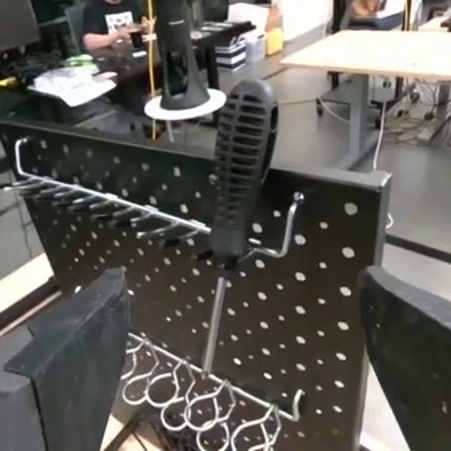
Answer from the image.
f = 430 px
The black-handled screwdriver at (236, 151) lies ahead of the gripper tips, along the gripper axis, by 4 inches.
